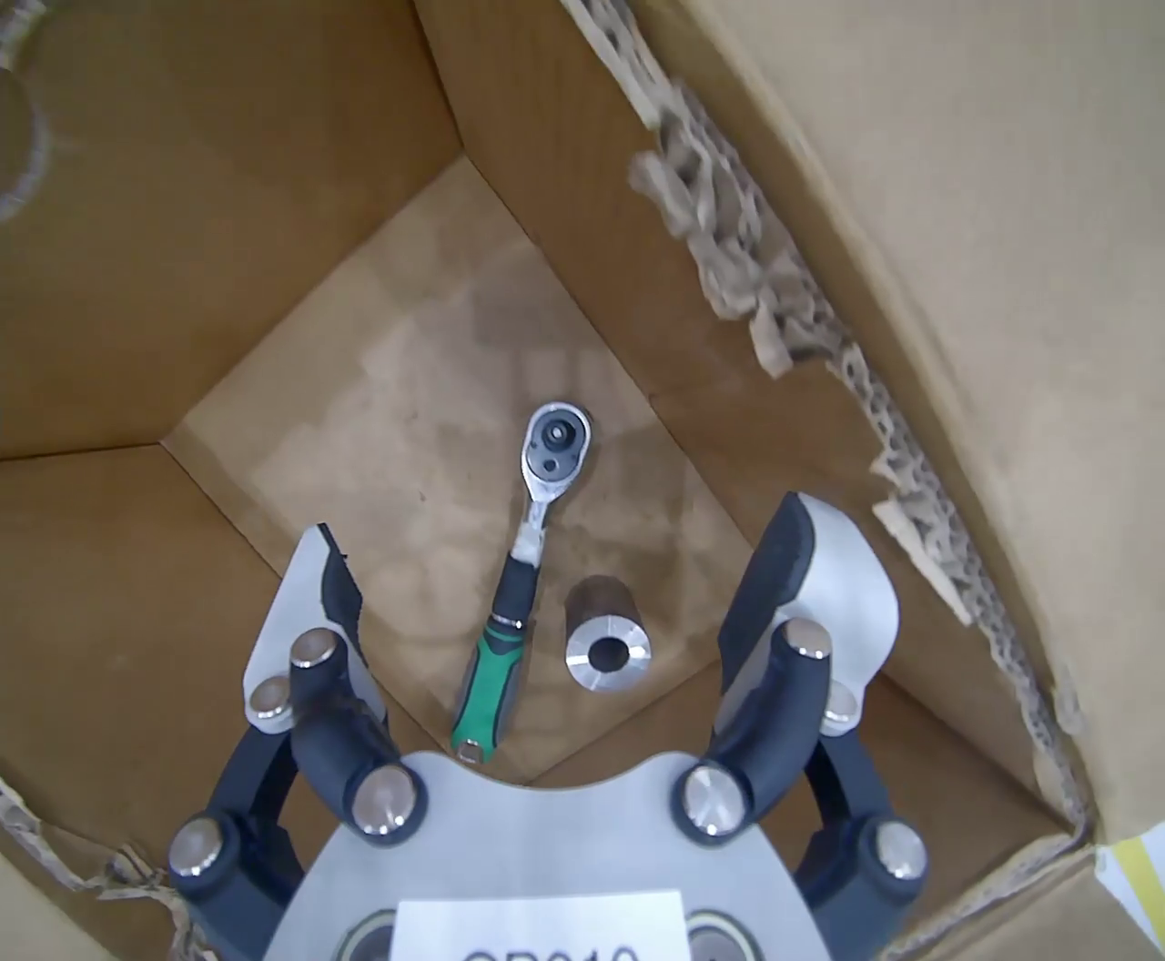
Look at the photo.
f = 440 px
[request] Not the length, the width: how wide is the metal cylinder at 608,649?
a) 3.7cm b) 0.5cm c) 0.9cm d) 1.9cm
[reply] a)
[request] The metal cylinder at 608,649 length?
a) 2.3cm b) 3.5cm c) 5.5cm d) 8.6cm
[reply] c)
